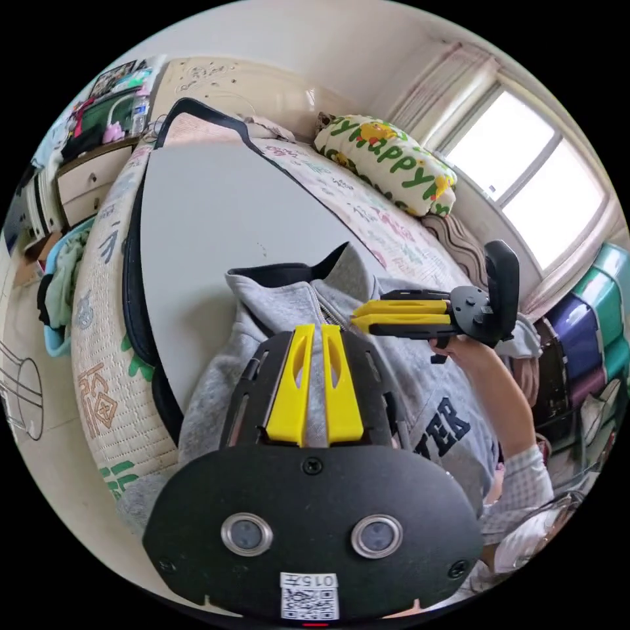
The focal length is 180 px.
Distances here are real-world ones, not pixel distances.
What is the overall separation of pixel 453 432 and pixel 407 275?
402 millimetres

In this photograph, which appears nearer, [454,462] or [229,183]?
[454,462]

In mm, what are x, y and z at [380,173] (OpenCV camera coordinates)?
(408, -949, 919)

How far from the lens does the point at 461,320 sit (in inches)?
6.43

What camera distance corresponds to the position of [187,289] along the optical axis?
198 millimetres

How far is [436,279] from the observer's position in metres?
0.59

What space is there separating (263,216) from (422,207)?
110.7cm

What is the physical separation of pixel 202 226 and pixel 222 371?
0.26 meters

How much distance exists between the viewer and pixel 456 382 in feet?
1.06

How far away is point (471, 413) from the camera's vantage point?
30.1cm

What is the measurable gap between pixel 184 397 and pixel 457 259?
58.16 inches

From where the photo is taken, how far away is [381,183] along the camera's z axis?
964 mm

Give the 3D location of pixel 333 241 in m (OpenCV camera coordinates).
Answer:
(0.037, -0.177, 0.388)

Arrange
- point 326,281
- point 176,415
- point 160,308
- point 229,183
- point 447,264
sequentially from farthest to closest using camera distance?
1. point 447,264
2. point 229,183
3. point 326,281
4. point 160,308
5. point 176,415

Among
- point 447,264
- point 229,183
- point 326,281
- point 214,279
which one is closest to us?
point 214,279

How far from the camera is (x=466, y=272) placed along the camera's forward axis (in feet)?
3.25

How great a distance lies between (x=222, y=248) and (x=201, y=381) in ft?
0.67

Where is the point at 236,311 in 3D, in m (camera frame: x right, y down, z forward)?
(-0.098, -0.012, 0.213)

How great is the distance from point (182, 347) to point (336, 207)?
56.1 cm

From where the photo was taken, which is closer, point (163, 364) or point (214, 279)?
point (163, 364)

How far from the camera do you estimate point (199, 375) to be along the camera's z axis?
0.526 ft

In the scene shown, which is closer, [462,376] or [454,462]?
[454,462]

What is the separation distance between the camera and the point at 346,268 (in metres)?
0.28
